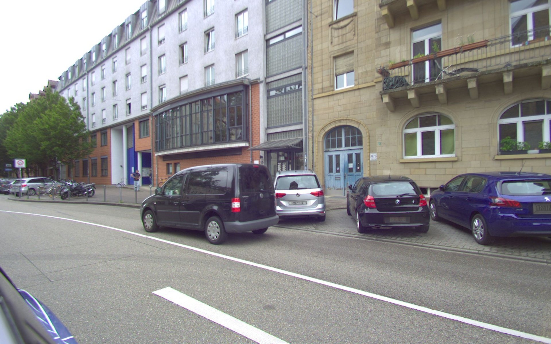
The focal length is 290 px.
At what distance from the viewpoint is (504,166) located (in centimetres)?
1028

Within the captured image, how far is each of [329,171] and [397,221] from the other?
30.0ft

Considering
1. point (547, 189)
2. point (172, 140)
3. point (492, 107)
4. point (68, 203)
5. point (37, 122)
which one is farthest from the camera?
point (37, 122)

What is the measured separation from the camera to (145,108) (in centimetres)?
2933

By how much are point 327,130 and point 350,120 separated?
4.54 feet

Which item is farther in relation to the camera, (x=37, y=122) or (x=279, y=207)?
(x=37, y=122)

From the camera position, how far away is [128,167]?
109 feet

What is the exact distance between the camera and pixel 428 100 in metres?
11.9

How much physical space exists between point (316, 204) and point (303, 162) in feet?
25.8

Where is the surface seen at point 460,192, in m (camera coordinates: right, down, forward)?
(4.69, 0.51, 7.09)

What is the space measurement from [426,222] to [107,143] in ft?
123

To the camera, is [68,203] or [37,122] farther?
[37,122]

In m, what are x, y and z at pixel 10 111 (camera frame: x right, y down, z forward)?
(-43.48, -9.71, 47.72)

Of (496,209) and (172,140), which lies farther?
(172,140)

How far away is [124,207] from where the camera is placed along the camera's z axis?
51.0 feet

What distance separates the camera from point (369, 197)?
7038 mm

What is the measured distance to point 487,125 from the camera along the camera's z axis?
10584 millimetres

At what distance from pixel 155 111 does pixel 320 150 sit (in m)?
17.3

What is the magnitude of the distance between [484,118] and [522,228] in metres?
6.96

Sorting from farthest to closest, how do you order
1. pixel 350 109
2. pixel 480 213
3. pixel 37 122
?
pixel 37 122, pixel 350 109, pixel 480 213

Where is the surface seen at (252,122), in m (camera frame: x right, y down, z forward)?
(-1.24, -3.15, 19.03)

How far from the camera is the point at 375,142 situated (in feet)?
45.0

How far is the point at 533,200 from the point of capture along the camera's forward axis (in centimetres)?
538
